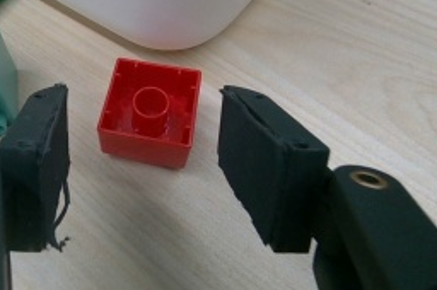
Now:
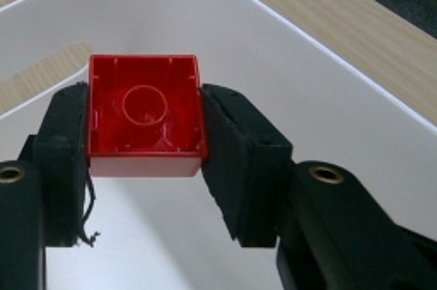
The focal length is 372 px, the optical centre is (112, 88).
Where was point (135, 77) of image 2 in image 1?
moved
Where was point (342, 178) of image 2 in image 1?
on the gripper
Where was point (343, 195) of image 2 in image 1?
on the gripper
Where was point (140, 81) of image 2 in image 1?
moved
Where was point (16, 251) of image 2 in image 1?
on the gripper
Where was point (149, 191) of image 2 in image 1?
out of view
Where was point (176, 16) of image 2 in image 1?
out of view
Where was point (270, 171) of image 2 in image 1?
on the gripper
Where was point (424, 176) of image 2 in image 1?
out of view
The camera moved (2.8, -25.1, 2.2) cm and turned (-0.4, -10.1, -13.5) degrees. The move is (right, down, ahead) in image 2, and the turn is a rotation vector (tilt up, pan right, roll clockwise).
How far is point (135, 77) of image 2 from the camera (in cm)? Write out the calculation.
In image 1: it moved, so can't triangulate
Estimated depth: about 11.2 cm
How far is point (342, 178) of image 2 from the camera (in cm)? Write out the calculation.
In image 1: it moves with the camera, so can't triangulate
Estimated depth: about 6.7 cm
